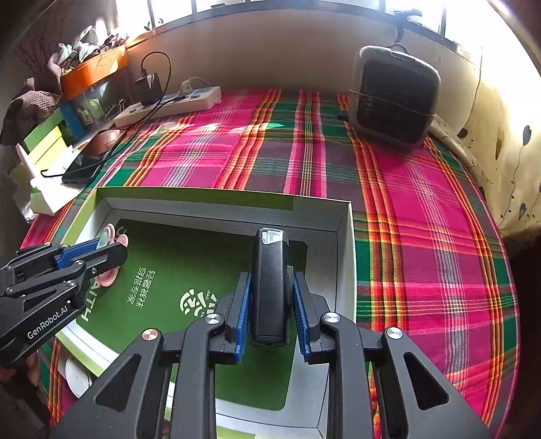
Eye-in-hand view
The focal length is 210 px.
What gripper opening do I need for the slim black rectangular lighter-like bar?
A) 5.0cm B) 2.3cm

B

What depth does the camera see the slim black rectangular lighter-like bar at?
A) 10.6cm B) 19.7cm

A

